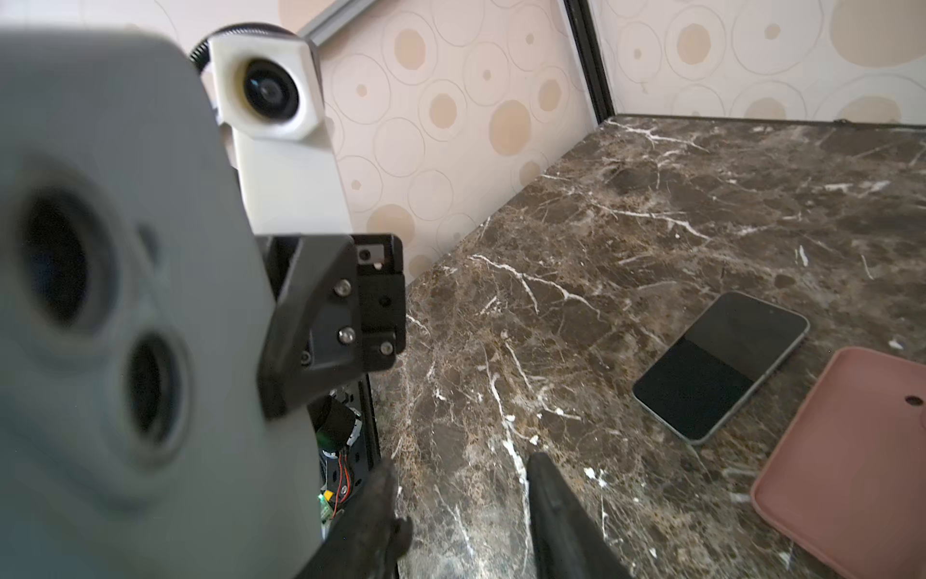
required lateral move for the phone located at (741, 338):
right
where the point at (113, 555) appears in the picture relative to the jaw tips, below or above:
below
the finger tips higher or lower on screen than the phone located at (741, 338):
lower
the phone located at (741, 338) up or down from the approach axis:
down
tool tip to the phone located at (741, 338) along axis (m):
0.183
